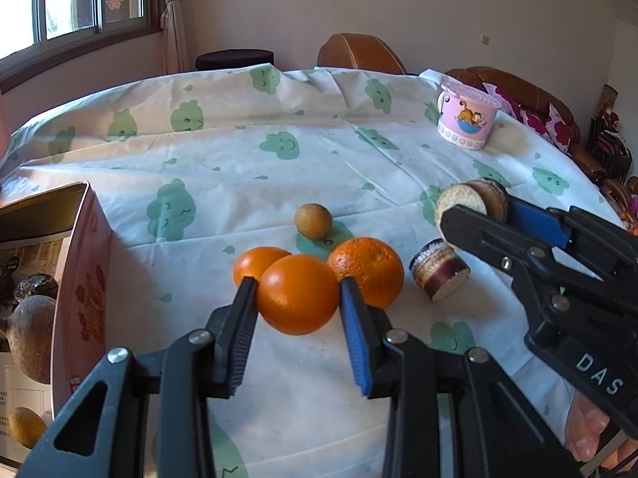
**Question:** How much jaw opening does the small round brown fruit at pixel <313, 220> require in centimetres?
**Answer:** 2.8 cm

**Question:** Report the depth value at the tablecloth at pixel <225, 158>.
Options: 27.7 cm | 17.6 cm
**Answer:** 27.7 cm

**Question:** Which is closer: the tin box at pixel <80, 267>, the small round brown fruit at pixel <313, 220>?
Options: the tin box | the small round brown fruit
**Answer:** the tin box

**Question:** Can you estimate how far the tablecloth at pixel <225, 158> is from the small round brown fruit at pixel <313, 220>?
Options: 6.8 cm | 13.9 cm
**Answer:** 13.9 cm

